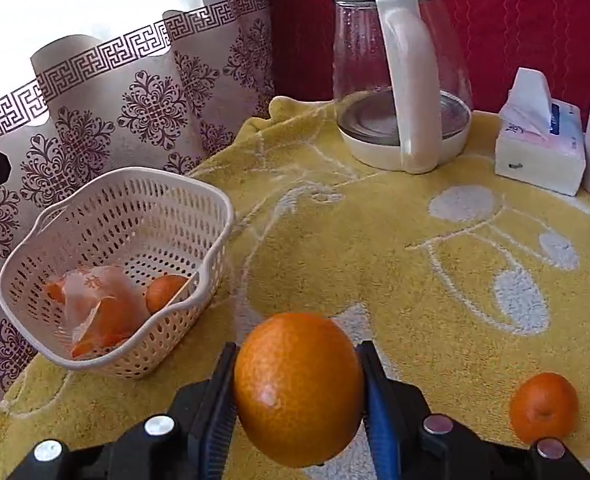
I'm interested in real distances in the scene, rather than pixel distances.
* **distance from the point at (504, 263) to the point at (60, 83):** 24.9 in.
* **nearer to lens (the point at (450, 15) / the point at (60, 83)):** The point at (60, 83).
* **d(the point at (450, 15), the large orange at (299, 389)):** 30.9 in.
